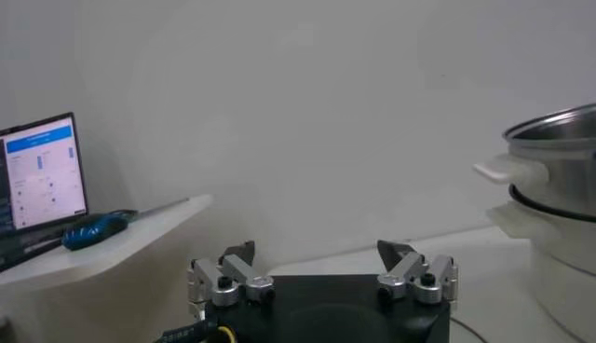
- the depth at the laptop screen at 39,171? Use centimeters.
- Roughly 68.8 centimetres.
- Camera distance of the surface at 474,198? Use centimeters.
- Roughly 63.0 centimetres.
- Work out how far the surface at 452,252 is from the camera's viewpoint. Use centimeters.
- 56.3 centimetres or so.
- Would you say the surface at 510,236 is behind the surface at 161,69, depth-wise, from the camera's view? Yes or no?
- no
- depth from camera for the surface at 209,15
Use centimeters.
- 66.3 centimetres or so.
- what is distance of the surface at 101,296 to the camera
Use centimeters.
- Its depth is about 82.3 centimetres.
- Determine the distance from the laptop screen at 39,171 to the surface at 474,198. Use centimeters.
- Just about 95.7 centimetres.
